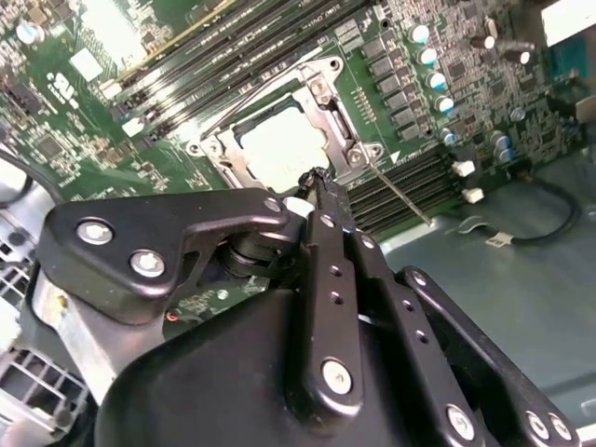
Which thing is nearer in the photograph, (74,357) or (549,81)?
(74,357)

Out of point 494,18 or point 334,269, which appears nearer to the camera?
point 334,269

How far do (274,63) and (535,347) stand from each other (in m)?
0.186

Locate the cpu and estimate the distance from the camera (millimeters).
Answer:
(280, 150), 217 millimeters

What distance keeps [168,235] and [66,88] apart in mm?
177

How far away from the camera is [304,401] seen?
0.061m

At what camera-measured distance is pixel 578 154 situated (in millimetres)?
229

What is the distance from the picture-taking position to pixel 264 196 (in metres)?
0.117

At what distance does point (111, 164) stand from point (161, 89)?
61mm

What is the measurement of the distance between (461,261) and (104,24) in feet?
0.774

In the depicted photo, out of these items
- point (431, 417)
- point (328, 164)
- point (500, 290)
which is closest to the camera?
point (431, 417)

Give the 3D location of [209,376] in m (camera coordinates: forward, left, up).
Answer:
(0.062, 0.015, -0.026)

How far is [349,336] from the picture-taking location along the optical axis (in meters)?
0.075

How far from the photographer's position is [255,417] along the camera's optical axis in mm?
60

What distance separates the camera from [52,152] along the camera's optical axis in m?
0.223

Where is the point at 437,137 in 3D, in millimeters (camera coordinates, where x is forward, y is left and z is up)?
(224, -85, 51)

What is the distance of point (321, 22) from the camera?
0.190 meters

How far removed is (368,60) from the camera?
200 millimetres
